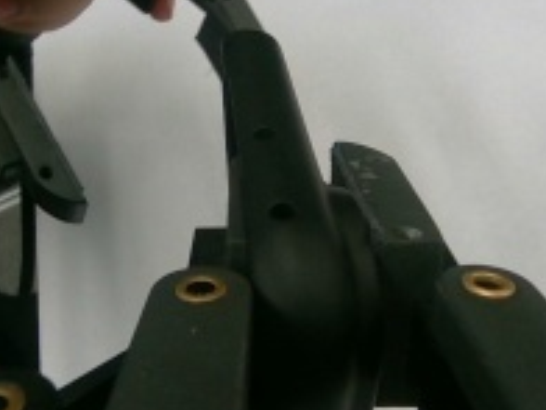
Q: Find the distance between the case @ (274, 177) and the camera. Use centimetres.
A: 9.1
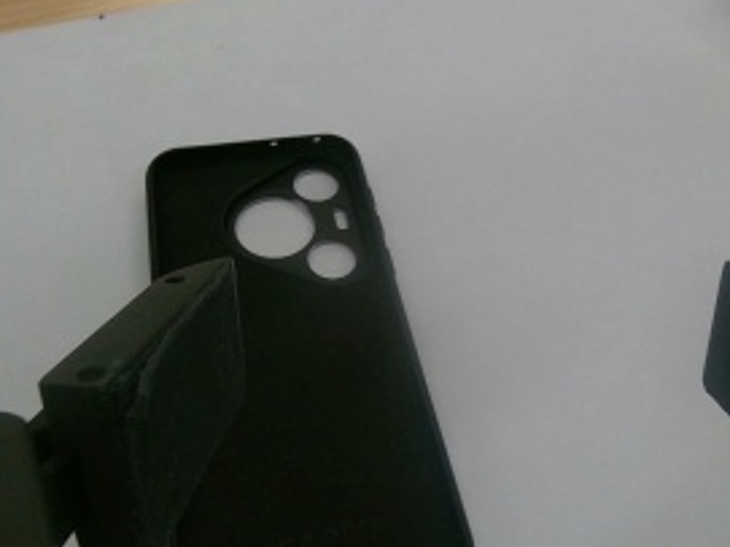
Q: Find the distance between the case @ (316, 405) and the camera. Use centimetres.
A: 18.6
